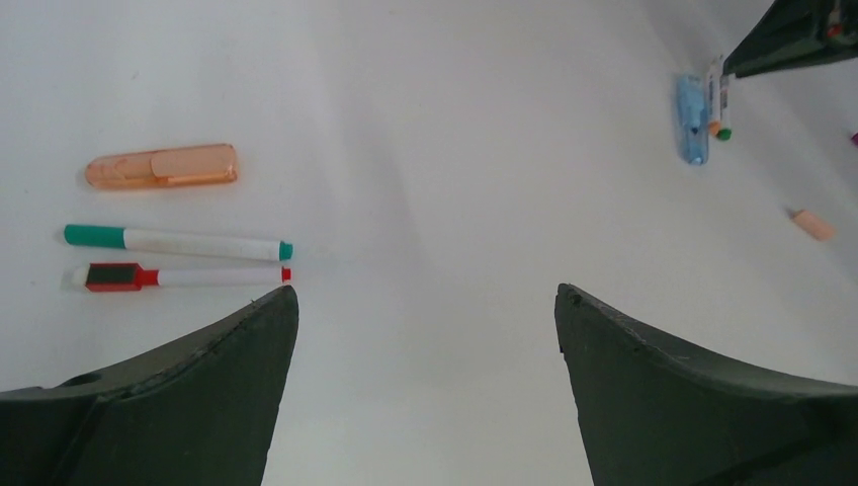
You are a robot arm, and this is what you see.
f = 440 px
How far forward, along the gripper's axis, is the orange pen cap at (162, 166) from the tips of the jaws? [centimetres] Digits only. 12.6
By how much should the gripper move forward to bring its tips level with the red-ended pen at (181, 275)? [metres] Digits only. 0.062
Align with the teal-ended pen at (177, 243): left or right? left
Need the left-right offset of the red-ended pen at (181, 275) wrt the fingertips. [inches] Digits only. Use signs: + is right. -5.5
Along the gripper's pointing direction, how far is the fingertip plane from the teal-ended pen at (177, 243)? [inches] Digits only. 3.2
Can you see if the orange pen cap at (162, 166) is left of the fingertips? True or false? true
